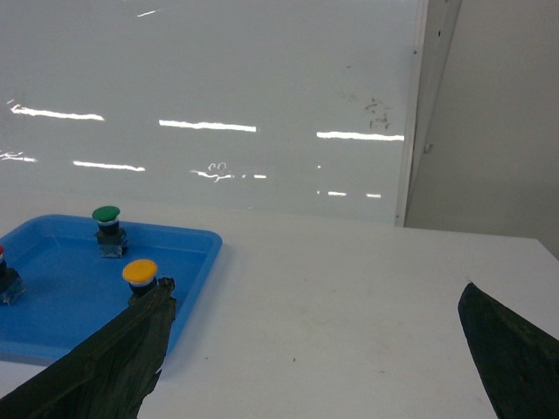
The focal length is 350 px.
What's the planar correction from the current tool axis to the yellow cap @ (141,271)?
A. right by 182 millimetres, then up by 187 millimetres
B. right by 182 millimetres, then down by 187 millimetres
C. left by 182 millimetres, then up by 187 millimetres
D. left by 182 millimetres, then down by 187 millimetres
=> D.
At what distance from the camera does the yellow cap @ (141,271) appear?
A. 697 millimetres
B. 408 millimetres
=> B.
